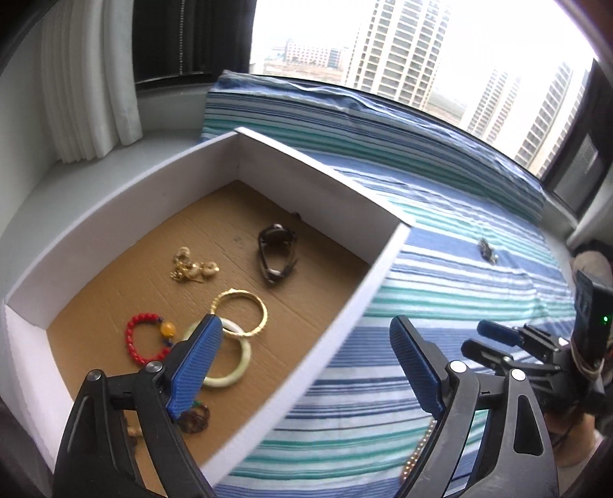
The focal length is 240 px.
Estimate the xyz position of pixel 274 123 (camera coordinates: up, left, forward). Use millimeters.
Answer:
(311, 73, 498)

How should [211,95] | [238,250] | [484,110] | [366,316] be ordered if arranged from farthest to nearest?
[484,110] > [211,95] > [238,250] > [366,316]

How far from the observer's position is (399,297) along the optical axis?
32.1 centimetres

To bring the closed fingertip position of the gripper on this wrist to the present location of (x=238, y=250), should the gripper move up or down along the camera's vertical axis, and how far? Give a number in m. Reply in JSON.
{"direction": "up", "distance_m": 0.040}

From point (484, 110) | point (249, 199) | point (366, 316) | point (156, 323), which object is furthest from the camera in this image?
point (484, 110)

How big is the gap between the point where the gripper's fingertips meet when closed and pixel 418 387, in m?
0.073

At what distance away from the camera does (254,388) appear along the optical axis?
219 millimetres

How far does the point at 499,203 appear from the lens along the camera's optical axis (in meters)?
0.579

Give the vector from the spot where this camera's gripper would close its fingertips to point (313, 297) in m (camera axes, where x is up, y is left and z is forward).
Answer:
(-0.021, -0.011, 0.168)

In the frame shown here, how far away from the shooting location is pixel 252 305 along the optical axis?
27.8 cm

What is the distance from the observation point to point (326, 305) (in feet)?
0.966

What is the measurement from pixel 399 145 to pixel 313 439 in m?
0.618

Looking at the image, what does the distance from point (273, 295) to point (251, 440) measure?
7.41 inches

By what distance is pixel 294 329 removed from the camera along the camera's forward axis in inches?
10.60

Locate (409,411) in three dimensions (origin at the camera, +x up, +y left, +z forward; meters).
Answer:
(-0.193, -0.128, 0.222)

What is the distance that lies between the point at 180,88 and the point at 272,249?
56.7 cm

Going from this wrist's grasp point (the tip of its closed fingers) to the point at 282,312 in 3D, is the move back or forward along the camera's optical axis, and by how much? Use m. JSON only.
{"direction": "forward", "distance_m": 0.150}

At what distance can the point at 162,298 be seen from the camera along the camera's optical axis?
0.259m

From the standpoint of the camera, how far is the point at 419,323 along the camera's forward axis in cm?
30.1

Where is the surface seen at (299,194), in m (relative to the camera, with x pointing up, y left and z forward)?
(0.090, 0.008, 0.349)

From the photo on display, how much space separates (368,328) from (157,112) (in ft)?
2.329

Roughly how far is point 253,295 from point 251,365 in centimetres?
8.4

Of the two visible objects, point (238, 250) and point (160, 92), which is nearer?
point (238, 250)

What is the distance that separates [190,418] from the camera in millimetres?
176

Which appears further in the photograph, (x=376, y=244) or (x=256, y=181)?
(x=256, y=181)

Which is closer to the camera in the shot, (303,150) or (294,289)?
(294,289)

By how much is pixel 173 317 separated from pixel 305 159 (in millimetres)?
269
